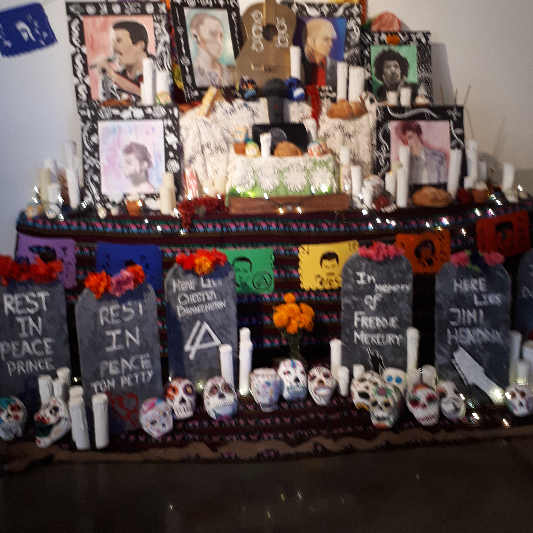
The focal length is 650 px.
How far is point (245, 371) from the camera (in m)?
2.87
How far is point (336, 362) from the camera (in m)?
2.66
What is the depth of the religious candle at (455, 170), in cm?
332.3
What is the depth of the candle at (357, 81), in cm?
350.6
